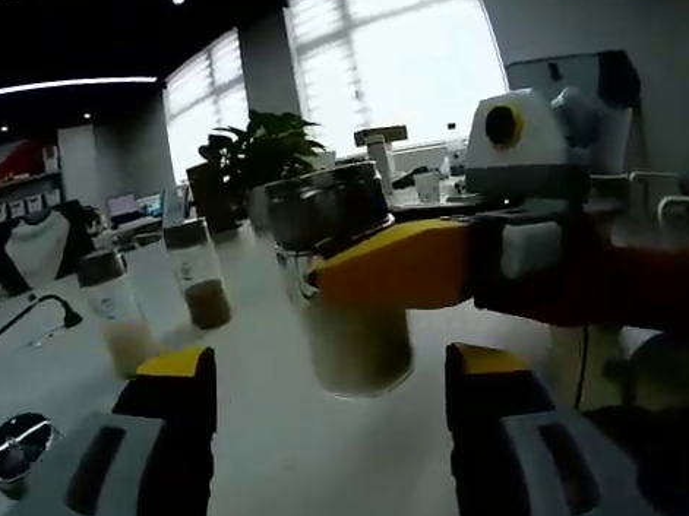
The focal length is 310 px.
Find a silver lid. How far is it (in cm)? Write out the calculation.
Location: (328, 205)
Opposite edges: (270, 221), (382, 193)
Span in the image = sqrt((382 - 270)^2 + (221 - 193)^2) = 115 px
Actual span ≈ 4.1 cm
Distance = focal length * actual span / span in the image = 310 * 4.1 / 115 = 11.1 cm
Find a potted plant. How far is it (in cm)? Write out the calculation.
Location: (259, 154)
Opposite edges: (226, 194), (292, 112)
Span in the image = sqrt((292 - 226)^2 + (194 - 112)^2) = 105 px
Actual span ≈ 32.6 cm
Distance = focal length * actual span / span in the image = 310 * 32.6 / 105 = 96.2 cm
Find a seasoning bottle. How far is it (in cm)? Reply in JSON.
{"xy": [187, 241], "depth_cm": 29.8}
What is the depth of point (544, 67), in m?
1.39
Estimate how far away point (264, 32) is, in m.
2.65
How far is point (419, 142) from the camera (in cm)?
221.7
